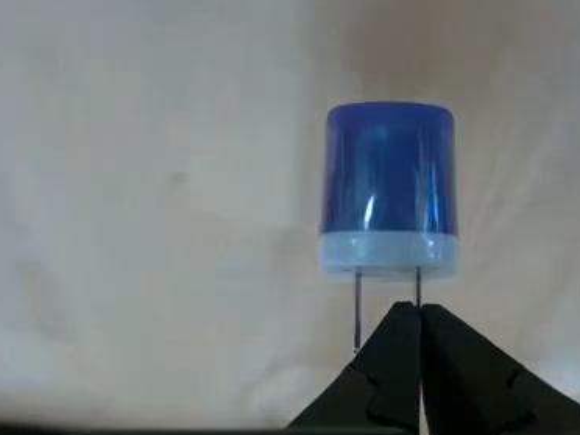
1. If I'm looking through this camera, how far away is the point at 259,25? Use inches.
About 5.3 inches.
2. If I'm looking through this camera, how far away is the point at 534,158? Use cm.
Its depth is about 14.7 centimeters.
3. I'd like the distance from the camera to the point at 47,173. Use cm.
That's 18.9 centimeters.
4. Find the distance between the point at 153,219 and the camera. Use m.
The camera is 0.199 meters from the point at 153,219.
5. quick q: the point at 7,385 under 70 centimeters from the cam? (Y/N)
Y
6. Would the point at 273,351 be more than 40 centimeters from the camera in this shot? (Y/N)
N
